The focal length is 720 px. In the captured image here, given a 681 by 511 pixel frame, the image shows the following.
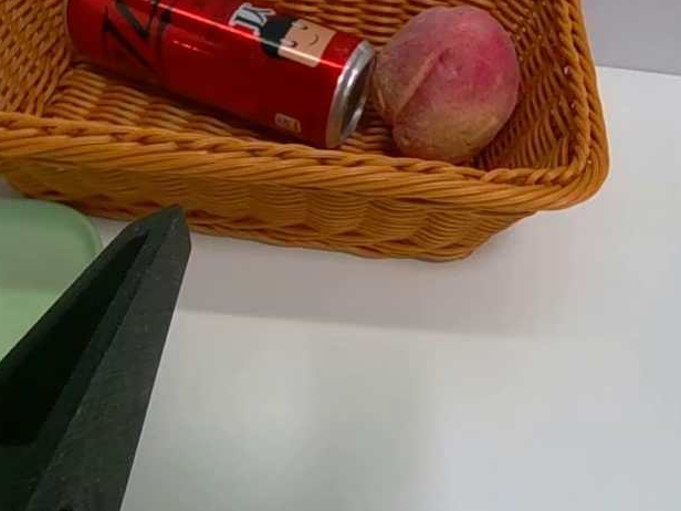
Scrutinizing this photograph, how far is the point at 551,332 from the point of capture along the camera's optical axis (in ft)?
1.126

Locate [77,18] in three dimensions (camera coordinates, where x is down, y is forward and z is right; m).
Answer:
(-0.118, 0.369, -0.130)

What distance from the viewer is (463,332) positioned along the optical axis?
0.339m

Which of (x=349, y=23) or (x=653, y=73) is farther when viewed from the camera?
(x=653, y=73)

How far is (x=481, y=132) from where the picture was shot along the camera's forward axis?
342mm

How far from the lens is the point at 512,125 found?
1.202 feet

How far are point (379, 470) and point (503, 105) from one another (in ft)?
0.581

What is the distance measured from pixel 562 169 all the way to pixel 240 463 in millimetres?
173

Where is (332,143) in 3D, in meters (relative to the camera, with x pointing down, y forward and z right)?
(-0.056, 0.363, -0.003)

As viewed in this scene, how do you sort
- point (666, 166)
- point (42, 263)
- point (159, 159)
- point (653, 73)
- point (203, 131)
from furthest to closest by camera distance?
point (653, 73) > point (666, 166) > point (203, 131) > point (42, 263) > point (159, 159)

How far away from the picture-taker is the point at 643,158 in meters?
0.426

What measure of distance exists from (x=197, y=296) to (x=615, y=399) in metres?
0.199

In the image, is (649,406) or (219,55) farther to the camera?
(219,55)

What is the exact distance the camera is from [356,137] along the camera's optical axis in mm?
395

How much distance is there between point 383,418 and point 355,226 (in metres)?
0.087

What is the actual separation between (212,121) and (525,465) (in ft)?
0.776

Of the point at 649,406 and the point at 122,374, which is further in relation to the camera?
the point at 649,406

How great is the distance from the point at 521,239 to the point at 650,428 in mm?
117

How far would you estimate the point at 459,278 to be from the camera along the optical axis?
1.180ft

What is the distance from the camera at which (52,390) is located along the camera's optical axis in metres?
0.092

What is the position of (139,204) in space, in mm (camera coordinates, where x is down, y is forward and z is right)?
(-24, 346, -93)

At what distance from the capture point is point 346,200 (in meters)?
0.296

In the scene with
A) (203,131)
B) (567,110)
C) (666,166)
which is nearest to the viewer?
(567,110)
